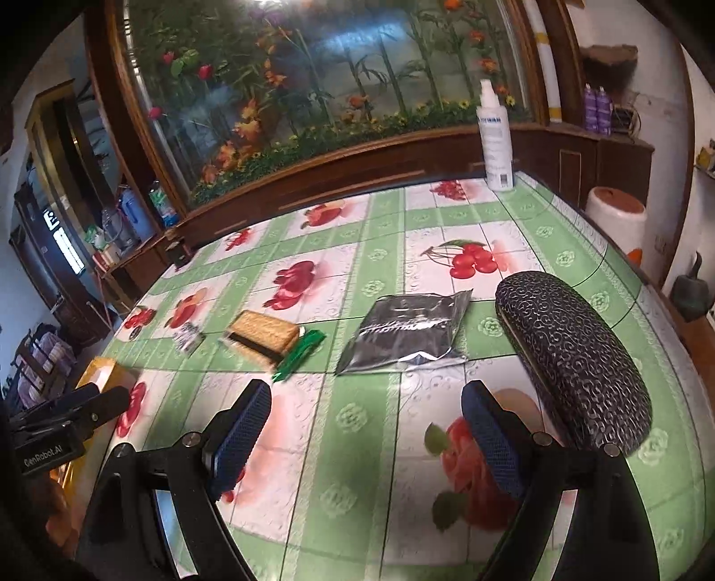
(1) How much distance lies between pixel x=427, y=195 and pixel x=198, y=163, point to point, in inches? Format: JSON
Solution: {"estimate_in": 50.8}
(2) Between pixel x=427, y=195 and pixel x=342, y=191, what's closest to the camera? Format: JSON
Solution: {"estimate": "pixel x=427, y=195"}
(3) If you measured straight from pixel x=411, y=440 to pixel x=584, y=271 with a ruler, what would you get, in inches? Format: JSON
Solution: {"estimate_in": 8.1}
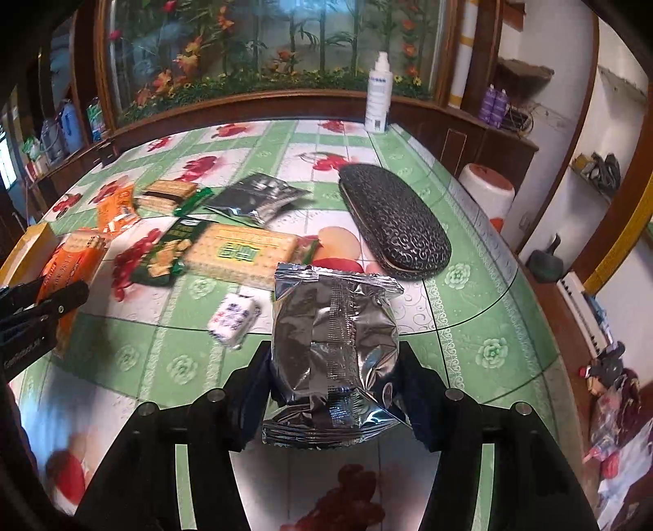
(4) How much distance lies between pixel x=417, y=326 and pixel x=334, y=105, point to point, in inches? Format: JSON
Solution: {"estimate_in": 45.4}
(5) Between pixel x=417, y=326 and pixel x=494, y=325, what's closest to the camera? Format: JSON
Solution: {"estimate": "pixel x=494, y=325"}
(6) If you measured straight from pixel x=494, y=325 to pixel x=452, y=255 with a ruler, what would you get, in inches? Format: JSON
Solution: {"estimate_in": 2.8}
